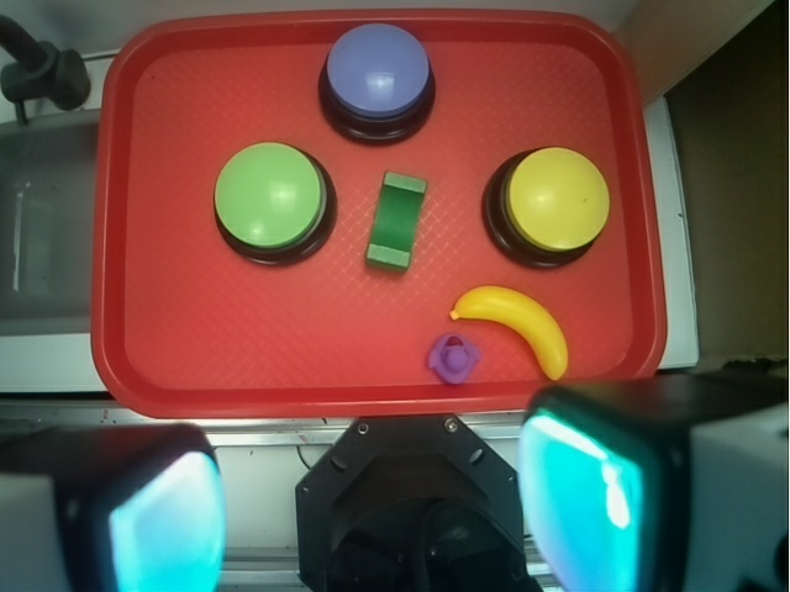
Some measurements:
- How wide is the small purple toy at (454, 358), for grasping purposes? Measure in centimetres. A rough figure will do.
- 3 centimetres
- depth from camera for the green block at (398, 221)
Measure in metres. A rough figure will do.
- 0.29 metres
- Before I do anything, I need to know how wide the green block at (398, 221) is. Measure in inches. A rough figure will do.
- 1 inch
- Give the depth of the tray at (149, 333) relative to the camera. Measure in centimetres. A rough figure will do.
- 29 centimetres
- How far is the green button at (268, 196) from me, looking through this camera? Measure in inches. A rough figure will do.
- 10 inches
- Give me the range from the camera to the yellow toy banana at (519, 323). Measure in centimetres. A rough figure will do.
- 27 centimetres
